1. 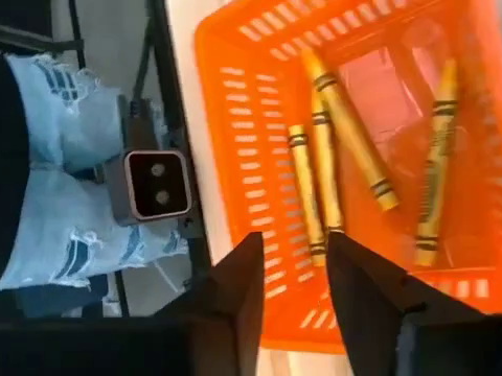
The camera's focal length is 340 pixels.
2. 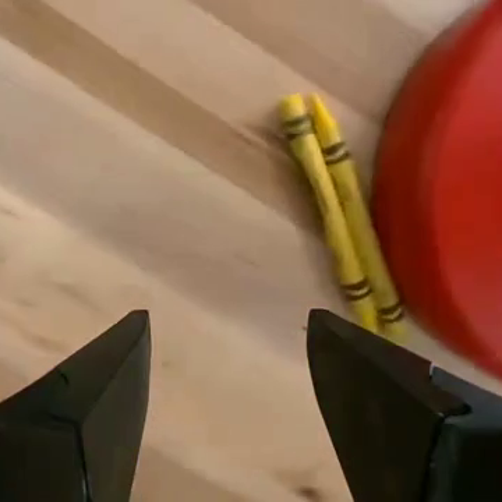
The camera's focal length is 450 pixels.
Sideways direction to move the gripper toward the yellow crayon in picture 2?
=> Right.
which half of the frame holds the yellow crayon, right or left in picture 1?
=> Right.
